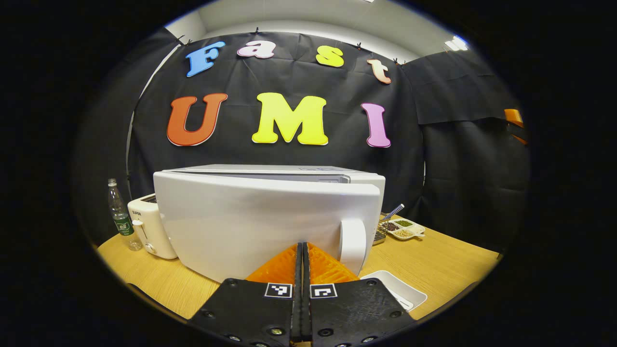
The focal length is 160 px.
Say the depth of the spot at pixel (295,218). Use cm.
14.8
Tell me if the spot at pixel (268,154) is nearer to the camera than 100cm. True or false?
true
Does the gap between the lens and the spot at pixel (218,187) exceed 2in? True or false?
true
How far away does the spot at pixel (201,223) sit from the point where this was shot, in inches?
5.6
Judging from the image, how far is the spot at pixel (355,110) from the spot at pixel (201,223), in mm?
846
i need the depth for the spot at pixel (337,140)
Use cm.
71.5
